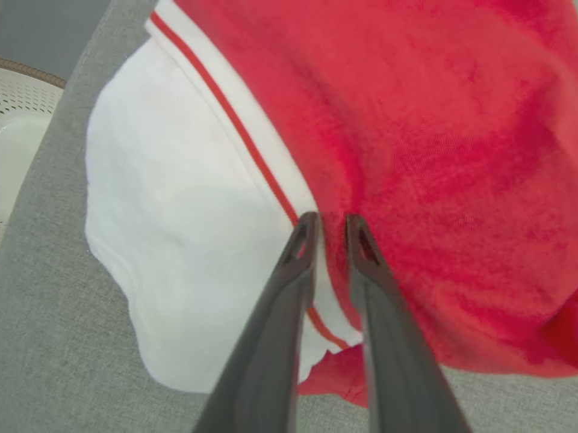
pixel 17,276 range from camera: 15.8 cm
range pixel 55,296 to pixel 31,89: 40.6 cm
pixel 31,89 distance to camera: 41.0 cm
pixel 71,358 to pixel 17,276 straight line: 5.1 cm
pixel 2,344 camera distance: 15.9 cm
